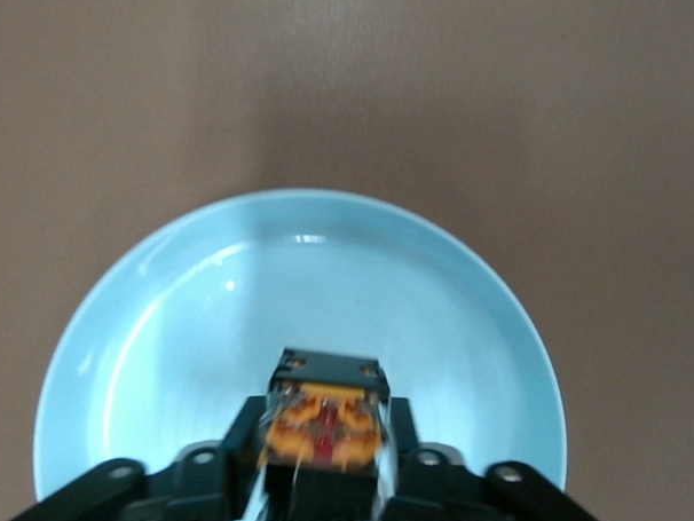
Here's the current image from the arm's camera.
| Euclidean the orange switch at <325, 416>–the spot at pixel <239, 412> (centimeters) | 3 |
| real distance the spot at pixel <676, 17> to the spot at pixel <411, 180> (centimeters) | 13 |
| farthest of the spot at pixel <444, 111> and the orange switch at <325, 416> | spot at pixel <444, 111> |
